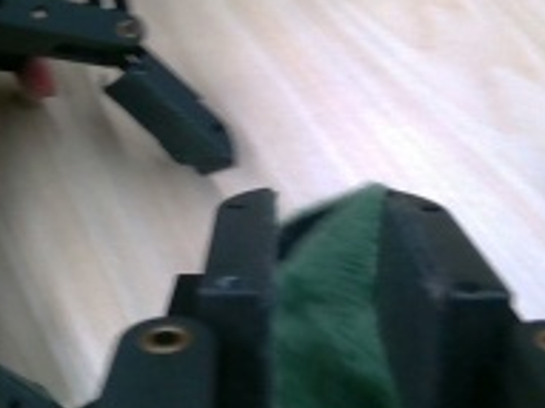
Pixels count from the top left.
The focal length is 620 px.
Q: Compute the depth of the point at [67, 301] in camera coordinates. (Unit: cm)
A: 18.2 cm
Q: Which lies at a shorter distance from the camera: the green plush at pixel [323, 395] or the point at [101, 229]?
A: the green plush at pixel [323, 395]
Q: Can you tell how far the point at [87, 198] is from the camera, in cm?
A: 19.8 cm
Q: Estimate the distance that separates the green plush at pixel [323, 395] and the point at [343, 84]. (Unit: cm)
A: 11.2 cm
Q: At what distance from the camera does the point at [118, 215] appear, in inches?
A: 7.6 in
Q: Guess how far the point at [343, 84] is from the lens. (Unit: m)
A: 0.211 m
